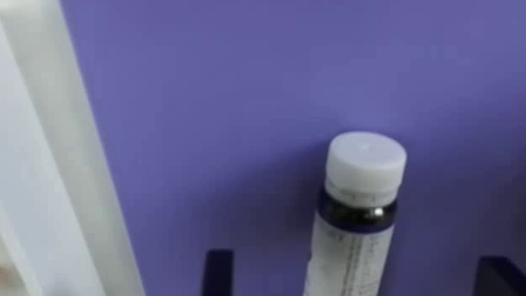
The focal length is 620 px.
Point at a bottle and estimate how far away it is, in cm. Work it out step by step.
Position in the image: (349, 263)
Endpoints: (311, 236), (388, 251)
Span in pixels = √((388 - 311)² + (251 - 236)²) = 78 px
Real span ≈ 2.4 cm
Distance from the camera = focal length · real span / span in pixels = 620 · 2.4 / 78 = 19.1 cm
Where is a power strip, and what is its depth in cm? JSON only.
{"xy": [16, 189], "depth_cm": 17.4}
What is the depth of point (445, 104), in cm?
18.1
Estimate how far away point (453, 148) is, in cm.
18.8
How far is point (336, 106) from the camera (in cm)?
18.3
